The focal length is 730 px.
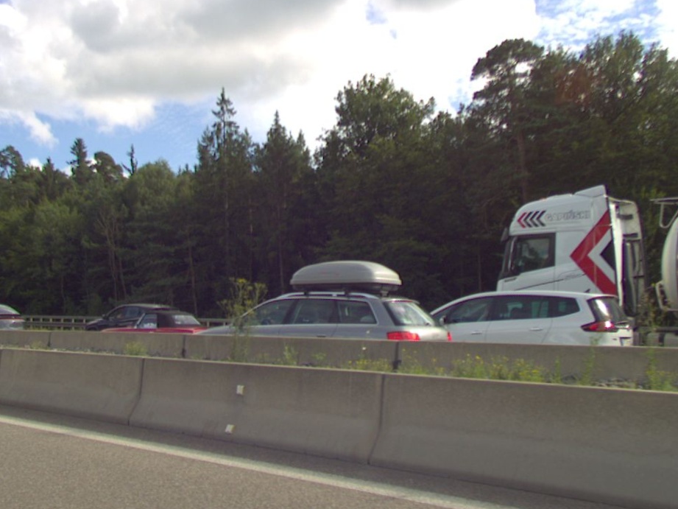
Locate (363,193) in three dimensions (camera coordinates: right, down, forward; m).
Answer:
(1.82, -4.72, 59.77)

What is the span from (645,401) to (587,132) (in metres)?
47.5

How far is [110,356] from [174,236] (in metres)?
59.1

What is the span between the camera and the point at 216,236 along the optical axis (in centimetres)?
6614

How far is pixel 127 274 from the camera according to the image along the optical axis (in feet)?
252

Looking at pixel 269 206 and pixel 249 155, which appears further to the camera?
pixel 249 155

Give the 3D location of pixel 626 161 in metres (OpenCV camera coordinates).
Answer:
(18.27, -5.71, 49.82)

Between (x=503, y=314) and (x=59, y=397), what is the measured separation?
309 inches

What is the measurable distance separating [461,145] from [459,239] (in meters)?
7.60

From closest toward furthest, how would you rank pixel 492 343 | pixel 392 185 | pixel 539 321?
1. pixel 492 343
2. pixel 539 321
3. pixel 392 185

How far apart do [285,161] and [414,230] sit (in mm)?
16180

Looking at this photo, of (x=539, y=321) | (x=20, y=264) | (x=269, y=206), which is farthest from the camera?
(x=20, y=264)

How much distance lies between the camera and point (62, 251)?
72.9m

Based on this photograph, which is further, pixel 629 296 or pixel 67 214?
pixel 67 214

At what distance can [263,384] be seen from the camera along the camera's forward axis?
763 centimetres

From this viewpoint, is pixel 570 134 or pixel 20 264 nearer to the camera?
pixel 570 134

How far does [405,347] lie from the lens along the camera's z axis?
818cm

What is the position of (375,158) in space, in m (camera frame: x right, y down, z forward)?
(2.56, -6.91, 56.04)

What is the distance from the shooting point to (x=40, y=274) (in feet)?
243

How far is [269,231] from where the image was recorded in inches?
2578

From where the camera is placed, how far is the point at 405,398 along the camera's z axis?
21.8ft

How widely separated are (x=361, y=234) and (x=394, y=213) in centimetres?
543

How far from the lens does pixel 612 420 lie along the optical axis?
562 cm
